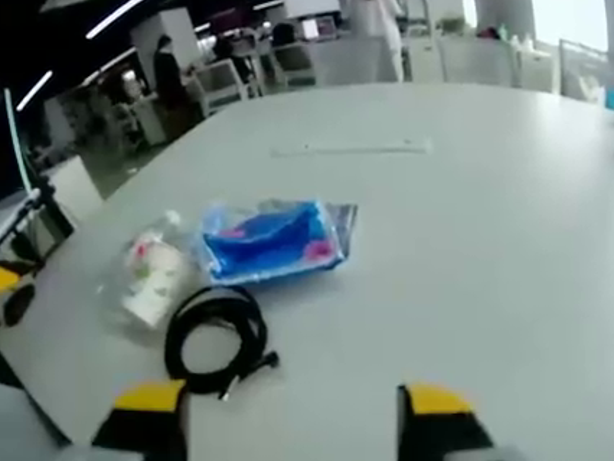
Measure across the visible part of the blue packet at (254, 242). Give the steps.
Physical size ≈ 14.2 cm
Opposite edges: (198, 248), (338, 235)
Apparent size = √((338 - 198)² + (248 - 235)²) = 141 px
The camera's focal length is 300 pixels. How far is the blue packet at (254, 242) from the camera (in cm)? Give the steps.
Depth = focal length × physical size / apparent size = 300 × 14.2 / 141 = 30.2 cm
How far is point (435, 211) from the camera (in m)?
0.334
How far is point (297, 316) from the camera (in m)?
0.275
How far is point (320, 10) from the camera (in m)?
2.341
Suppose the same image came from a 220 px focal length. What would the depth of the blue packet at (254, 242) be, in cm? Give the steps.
Depth = focal length × physical size / apparent size = 220 × 14.2 / 141 = 22.2 cm
